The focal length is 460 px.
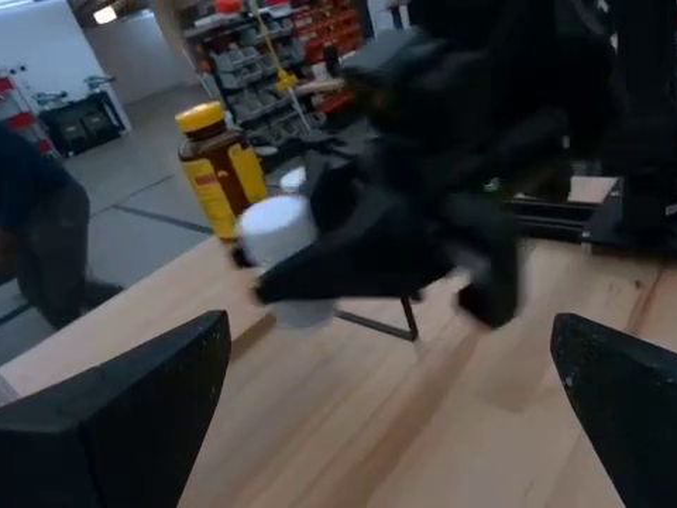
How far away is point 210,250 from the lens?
50.1cm

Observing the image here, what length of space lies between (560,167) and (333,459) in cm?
30.3

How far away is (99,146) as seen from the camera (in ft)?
18.490

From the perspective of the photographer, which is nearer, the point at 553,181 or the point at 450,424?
the point at 553,181

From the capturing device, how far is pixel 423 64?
20.4 cm

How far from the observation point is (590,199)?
0.646 meters

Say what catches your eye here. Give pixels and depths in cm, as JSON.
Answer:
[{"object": "bottle", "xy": [279, 232], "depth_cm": 21.7}]

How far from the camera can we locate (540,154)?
25.0 cm

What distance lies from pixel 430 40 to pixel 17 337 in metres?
3.136

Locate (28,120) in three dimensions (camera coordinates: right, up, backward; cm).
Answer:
(-342.6, 147.7, -517.9)

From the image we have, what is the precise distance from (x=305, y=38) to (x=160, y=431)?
4.877 meters

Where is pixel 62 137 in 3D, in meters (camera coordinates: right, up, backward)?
(-3.147, 1.330, -5.332)

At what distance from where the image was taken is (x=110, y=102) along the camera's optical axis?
543.3cm

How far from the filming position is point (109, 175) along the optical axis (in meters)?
5.129

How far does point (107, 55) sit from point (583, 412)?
246.31 inches

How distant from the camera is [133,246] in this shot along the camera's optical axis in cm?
352.9

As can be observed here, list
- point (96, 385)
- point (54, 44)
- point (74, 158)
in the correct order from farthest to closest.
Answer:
point (74, 158) > point (54, 44) > point (96, 385)

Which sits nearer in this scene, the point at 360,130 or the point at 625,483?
the point at 625,483
